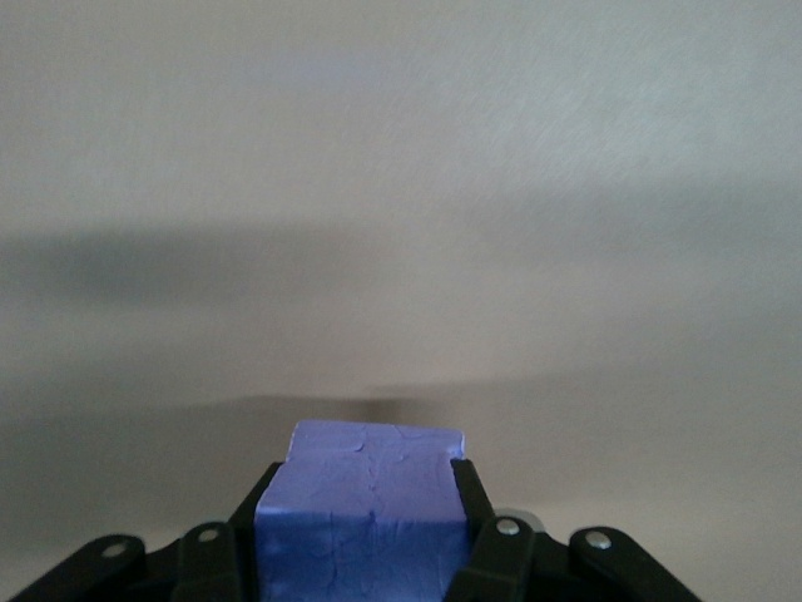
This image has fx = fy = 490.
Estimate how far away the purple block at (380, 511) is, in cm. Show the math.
Actual size ≈ 5.2 cm
Opposite edges: (257, 511), (463, 511)
Size in the image = 463 - 257 = 206 px
Distance from the camera = focal length · actual size / size in the image = 490 · 5.2 / 206 = 12.4 cm
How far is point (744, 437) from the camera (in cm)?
22.8
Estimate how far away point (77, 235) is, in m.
0.191
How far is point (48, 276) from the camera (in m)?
0.194
